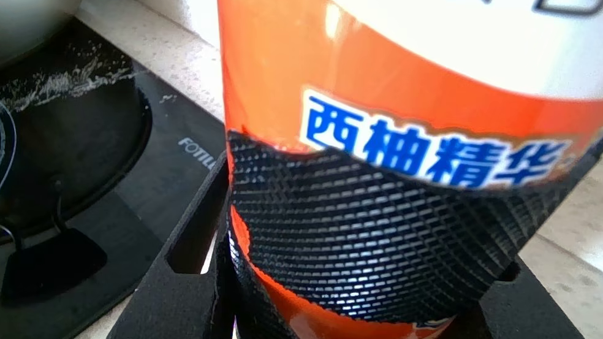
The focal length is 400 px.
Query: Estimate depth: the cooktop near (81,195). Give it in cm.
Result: Roughly 17.8 cm from the viewpoint.
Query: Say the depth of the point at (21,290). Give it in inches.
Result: The depth is 5.8 in.
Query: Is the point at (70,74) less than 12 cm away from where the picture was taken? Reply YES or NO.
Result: NO
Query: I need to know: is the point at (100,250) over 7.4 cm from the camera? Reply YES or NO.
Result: YES
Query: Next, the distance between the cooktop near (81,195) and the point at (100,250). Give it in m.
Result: I'd say 0.034 m.
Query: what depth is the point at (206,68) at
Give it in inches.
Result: It's 9.7 in away.
